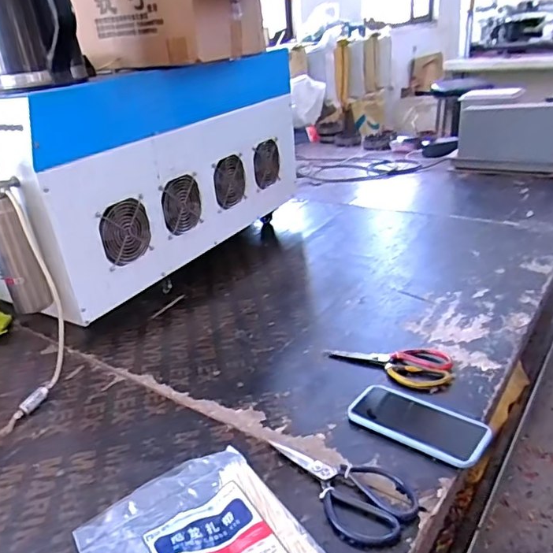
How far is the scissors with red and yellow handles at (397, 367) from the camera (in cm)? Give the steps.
Endpoints: (328, 356), (449, 356)
Actual size: about 18.9 cm
Apparent size = 449 - 328 = 121 px
Focal length: about 510 px
Depth = focal length * actual size / apparent size = 510 * 18.9 / 121 = 79.7 cm
